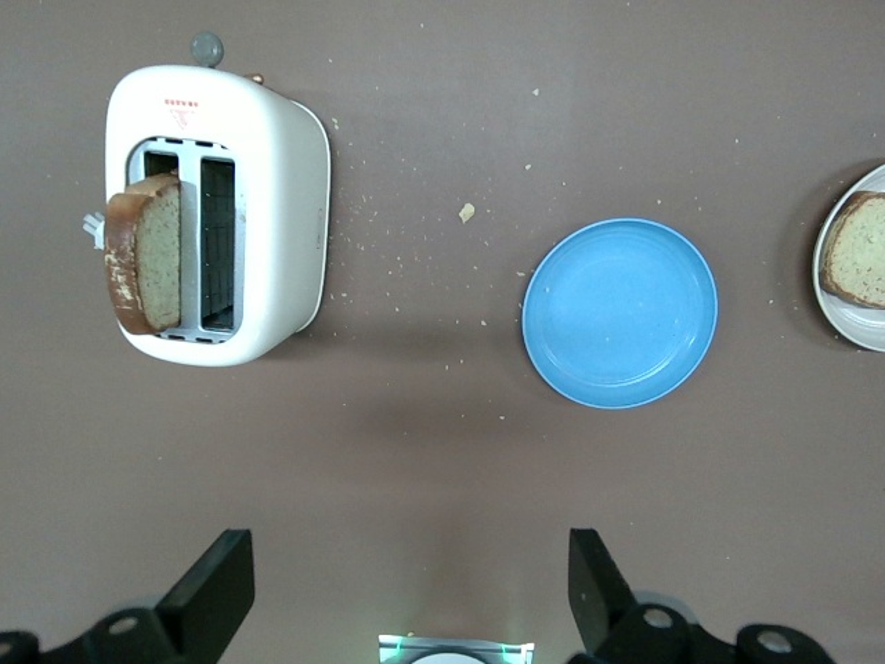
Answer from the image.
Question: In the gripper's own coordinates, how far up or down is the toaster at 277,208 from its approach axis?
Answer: For the arm to point straight at the toaster at 277,208, its up/down shift in the gripper's frame is 138 millimeters up.

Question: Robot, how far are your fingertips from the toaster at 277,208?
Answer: The gap between the jaw tips and the toaster at 277,208 is about 309 millimeters.

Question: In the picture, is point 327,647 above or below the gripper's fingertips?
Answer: In the picture, point 327,647 is below the gripper's fingertips.

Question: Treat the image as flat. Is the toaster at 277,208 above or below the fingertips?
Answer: The toaster at 277,208 appears above the fingertips in the image.

